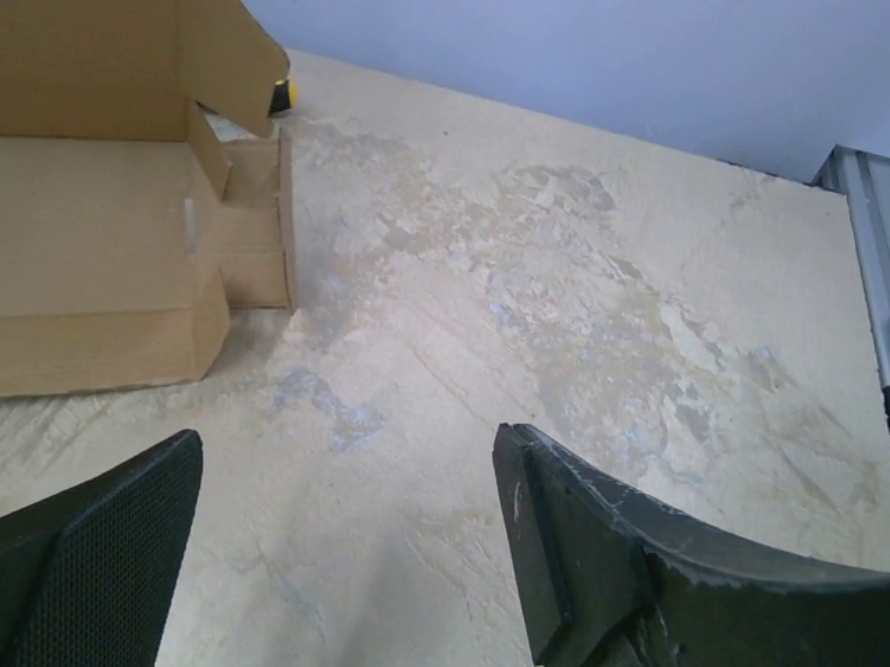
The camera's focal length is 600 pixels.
(1) What's the left-right separation from the fingertips to the box seen at x=13, y=260?
Solution: Left 0.178 m
(2) Depth of the box seen at x=13, y=260 from the viewer?
Solution: 0.294 m
